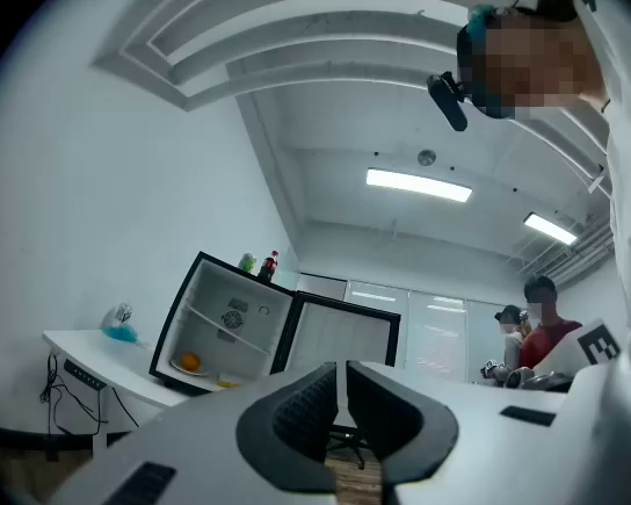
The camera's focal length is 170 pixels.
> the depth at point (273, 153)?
6.9 feet
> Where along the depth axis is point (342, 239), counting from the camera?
10.4 feet
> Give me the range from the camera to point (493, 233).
7.1 feet
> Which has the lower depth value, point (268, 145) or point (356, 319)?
point (356, 319)
